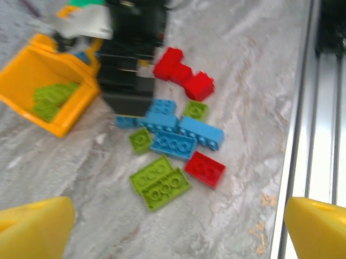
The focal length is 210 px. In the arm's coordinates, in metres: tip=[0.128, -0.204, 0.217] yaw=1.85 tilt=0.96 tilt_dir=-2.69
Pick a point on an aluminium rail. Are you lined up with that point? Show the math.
Aluminium rail: at (319, 107)
Going straight down, the gripper lands at: (218, 230)
Gap right in the picture ~ 0.162 m
Gap up in the picture ~ 0.162 m
Picture right, in the arm's axes = (cos(yaw), sin(yaw)) = (cos(1.85), sin(1.85)) = (-0.276, 0.961)
Picture up, in the arm's axes = (-sin(yaw), cos(yaw)) = (-0.961, -0.276)
Move = gap right * picture right + gap up * picture up = 0.162 * (-0.276, 0.961) + 0.162 * (-0.961, -0.276) = (-0.200, 0.111) m
New position = tip + move = (0.128, -0.204) + (-0.200, 0.111) = (-0.072, -0.093) m
Length of the move = sqrt((-0.200)**2 + 0.111**2) = 0.229 m
Lined up (within 0.02 m)? 0.229 >= 0.02, so no
